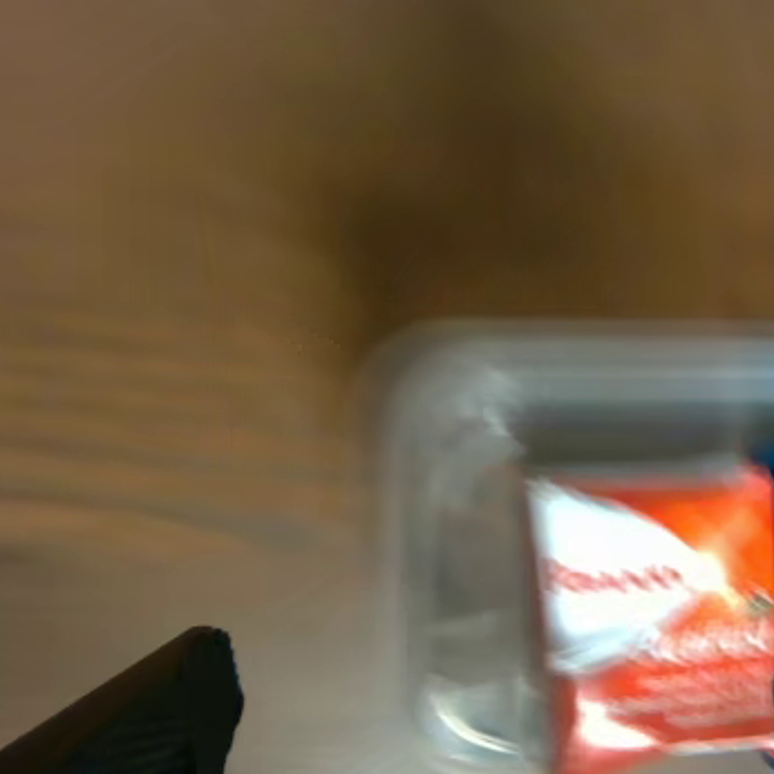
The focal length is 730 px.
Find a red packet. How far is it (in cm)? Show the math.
Location: (658, 555)
Edge pixels: (651, 478), (674, 753)
Span in the image = sqrt((674 - 651)^2 + (753 - 478)^2) = 276 px
True span ≈ 7.8 cm
Depth = focal length * true span / span in the image = 730 * 7.8 / 276 = 20.6 cm
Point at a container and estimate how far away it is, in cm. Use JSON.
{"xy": [515, 394], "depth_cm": 24.4}
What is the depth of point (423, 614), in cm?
23.4
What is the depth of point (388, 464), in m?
0.237
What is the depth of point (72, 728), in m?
0.066
